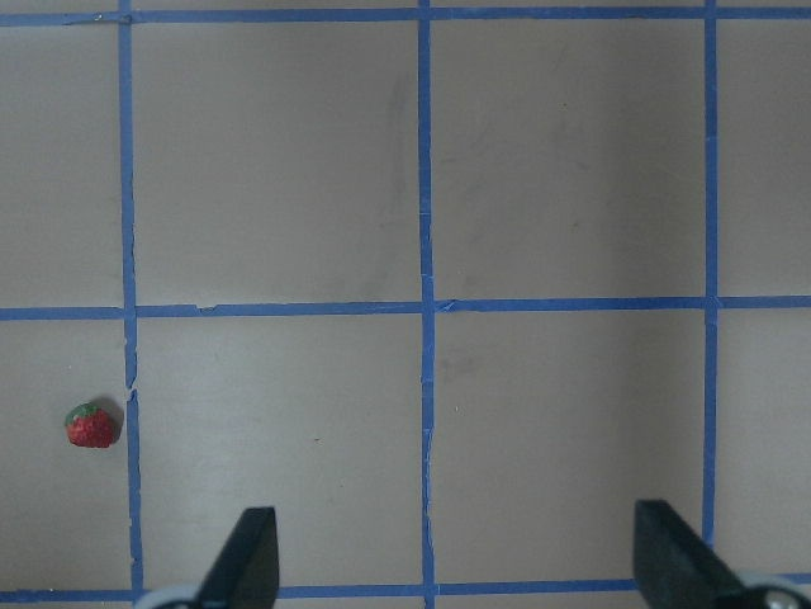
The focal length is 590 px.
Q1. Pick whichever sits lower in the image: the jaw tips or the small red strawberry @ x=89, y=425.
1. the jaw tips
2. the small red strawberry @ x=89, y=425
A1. 1. the jaw tips

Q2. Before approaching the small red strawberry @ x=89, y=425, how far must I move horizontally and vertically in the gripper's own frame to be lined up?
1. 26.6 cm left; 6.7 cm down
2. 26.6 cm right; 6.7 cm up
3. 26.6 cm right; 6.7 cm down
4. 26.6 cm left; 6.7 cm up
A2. 1. 26.6 cm left; 6.7 cm down

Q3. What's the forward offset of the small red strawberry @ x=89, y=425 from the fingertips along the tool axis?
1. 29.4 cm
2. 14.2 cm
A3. 1. 29.4 cm

